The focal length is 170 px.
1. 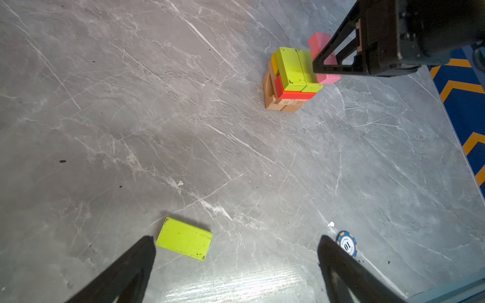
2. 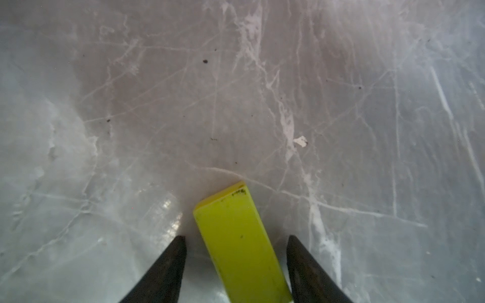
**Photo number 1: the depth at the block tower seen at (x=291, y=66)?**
9.7 in

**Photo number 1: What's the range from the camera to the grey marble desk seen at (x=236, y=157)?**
10.5 in

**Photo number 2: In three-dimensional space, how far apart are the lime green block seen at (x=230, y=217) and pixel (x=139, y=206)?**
2.1 in

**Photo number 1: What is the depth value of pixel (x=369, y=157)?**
13.6 in

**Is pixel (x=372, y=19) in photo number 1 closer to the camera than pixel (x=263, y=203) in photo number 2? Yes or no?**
No

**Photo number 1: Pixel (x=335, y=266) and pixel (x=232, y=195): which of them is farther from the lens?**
Pixel (x=232, y=195)

